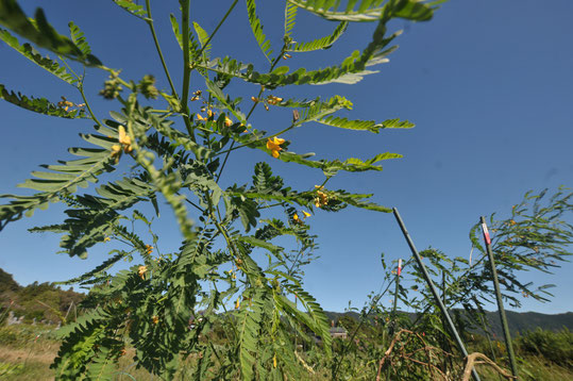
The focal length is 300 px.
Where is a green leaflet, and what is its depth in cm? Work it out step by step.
Location: (320, 76)
Edge pixels: (197, 65), (392, 50)
Apparent size = √((392 − 197)² + (65 − 50)²) = 196 px
Physical size ≈ 20.9 cm
Distance from the camera = focal length × physical size / apparent size = 300 × 20.9 / 196 = 32.0 cm
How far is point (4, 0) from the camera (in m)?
0.199
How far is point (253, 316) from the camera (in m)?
0.392
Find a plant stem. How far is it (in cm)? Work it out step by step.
Location: (87, 105)
Edge pixels: (79, 86), (98, 125)
Apparent size = √((98 − 79)² + (125 − 86)²) = 43 px
Physical size ≈ 5.9 cm
Distance from the camera = focal length × physical size / apparent size = 300 × 5.9 / 43 = 41.2 cm
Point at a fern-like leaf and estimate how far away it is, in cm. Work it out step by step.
Location: (320, 40)
Edge pixels: (287, 50), (347, 27)
Apparent size = √((347 − 287)² + (50 − 27)²) = 64 px
Physical size ≈ 8.9 cm
Distance from the camera = focal length × physical size / apparent size = 300 × 8.9 / 64 = 41.7 cm
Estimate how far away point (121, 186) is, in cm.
33.8
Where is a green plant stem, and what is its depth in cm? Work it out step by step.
Location: (249, 116)
Edge pixels: (218, 181), (285, 46)
Apparent size = √((285 − 218)² + (181 − 46)²) = 151 px
Physical size ≈ 23.0 cm
Distance from the camera = focal length × physical size / apparent size = 300 × 23.0 / 151 = 45.7 cm
